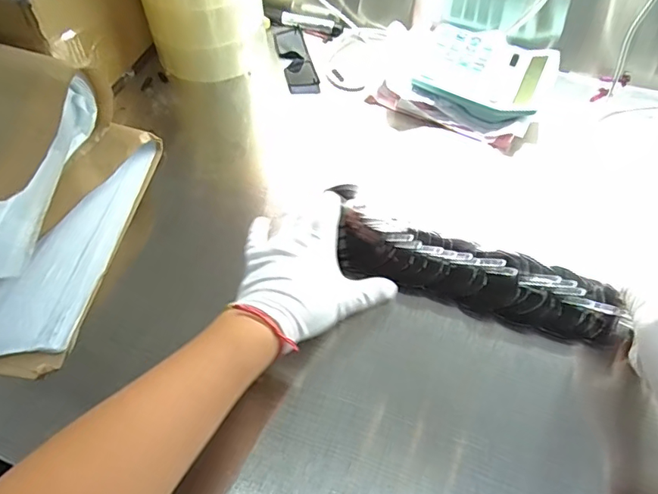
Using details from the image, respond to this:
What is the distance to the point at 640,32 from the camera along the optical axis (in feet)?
2.034

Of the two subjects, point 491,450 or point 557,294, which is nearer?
point 491,450

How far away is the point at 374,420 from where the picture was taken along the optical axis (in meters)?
0.372

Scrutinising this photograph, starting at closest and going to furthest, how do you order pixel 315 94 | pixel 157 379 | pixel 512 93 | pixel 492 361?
pixel 157 379, pixel 492 361, pixel 512 93, pixel 315 94

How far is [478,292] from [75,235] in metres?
0.365

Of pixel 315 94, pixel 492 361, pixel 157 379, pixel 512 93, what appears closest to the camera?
pixel 157 379

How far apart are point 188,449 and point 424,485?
0.530 feet

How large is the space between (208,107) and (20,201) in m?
0.275

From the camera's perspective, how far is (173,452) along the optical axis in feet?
0.943

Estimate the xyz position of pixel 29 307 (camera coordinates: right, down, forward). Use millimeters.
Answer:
(-249, 51, 415)

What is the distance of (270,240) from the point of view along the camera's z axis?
453 millimetres

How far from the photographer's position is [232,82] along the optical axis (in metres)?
0.621

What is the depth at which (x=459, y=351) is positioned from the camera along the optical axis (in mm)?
400

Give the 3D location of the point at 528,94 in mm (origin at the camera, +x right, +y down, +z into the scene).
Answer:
(218, -167, 545)

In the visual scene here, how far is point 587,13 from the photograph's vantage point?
2.065 ft

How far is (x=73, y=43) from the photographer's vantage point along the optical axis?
51.9 centimetres

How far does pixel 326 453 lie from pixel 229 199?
22.20 inches

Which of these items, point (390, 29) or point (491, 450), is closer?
point (491, 450)

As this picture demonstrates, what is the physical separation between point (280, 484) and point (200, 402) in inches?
3.63

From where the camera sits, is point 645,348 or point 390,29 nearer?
point 645,348

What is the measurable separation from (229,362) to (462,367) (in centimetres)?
18.5

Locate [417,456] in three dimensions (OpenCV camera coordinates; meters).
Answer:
(0.063, 0.149, 0.356)

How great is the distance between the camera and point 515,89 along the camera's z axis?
21.73 inches
